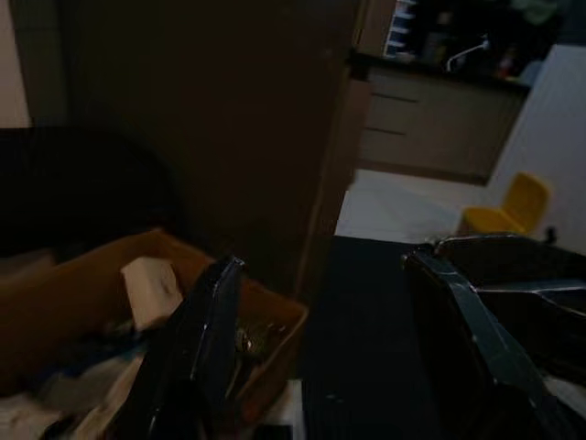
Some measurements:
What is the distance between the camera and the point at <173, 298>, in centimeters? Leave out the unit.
56.2
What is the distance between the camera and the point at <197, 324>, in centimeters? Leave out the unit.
7.7
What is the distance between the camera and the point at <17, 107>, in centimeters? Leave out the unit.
51.3
